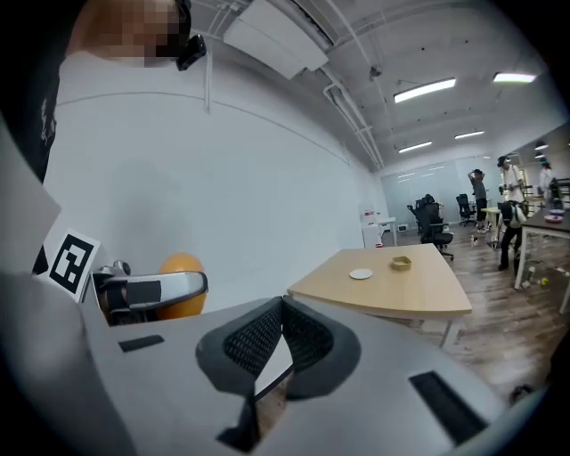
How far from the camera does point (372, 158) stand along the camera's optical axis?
3353mm

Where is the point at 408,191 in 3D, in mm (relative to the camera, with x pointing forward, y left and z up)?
(3738, -4427, 1352)

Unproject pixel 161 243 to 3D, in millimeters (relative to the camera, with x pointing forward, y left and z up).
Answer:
(424, 492, -60)

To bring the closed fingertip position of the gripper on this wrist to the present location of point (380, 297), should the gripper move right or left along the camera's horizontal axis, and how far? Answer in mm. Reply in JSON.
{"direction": "right", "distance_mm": 453}

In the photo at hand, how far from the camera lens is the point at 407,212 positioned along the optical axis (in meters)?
3.85

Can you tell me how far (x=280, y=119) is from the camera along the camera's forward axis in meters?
1.06

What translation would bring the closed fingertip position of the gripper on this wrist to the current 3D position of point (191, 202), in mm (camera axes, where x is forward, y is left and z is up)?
(420, 414, 170)

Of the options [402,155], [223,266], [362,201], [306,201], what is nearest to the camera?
[223,266]

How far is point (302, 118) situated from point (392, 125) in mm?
3717

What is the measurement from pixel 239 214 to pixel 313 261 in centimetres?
72.3

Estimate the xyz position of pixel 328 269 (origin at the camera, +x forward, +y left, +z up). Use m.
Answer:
(1.025, -0.345, -0.327)

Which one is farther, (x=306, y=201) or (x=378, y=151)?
(x=378, y=151)

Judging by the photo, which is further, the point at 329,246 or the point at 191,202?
the point at 329,246

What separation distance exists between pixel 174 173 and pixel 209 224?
0.957 feet

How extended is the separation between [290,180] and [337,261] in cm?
81.2

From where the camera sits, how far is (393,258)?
782 mm

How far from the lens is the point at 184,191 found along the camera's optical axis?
510 mm

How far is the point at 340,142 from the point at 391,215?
147.57 inches

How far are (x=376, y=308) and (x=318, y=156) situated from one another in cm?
154.5

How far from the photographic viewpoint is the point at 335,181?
1.66 m

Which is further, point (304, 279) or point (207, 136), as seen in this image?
point (304, 279)

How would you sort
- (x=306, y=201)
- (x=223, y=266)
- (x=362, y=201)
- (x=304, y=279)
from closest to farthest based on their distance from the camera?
(x=223, y=266) < (x=304, y=279) < (x=306, y=201) < (x=362, y=201)

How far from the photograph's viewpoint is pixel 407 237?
326.0cm

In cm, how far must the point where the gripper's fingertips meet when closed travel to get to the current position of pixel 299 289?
77.6

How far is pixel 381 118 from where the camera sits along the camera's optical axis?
2598 millimetres

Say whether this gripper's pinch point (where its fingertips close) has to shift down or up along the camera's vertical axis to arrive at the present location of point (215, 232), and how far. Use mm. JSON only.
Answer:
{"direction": "up", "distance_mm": 37}

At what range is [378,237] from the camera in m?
2.13
